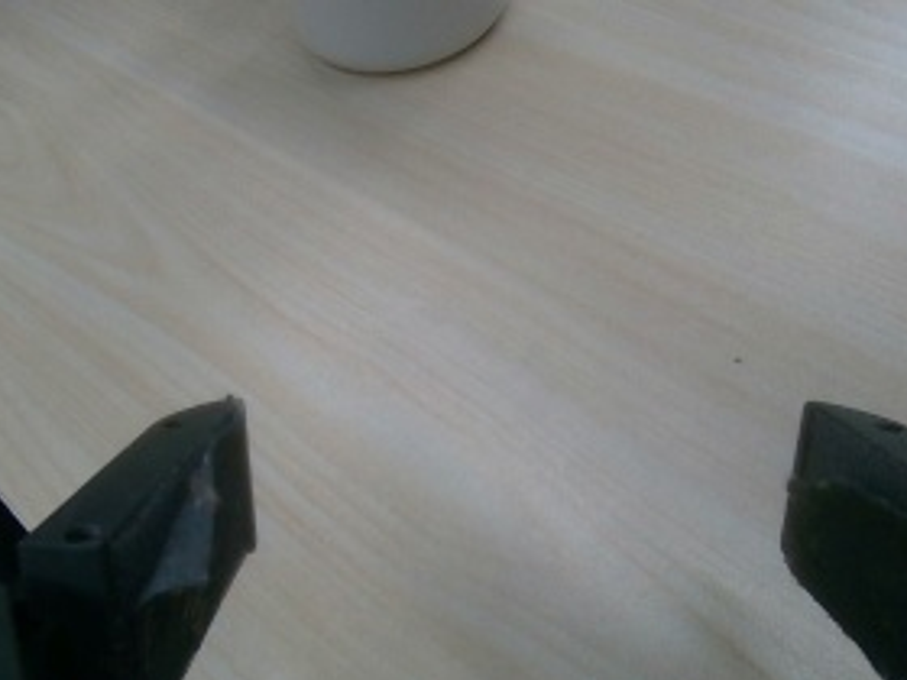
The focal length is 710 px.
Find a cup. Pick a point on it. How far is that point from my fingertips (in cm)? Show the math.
Where the fingertips would meet: at (507, 429), depth ≈ 11.2 cm
Cup: at (374, 37), depth ≈ 20.3 cm
Forward = object depth - fingertip depth = 20.3 - 11.2 = 9.1 cm
Right of the fingertips ≈ -3.1 cm
Down from the fingertips ≈ -10.8 cm
Total distance = √(forward² + right² + down²) = √(9.1² + (-3.1)² + (-10.8)²) = 14.5 cm
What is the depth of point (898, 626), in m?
0.08
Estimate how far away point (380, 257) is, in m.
0.18
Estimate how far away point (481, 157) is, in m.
0.19
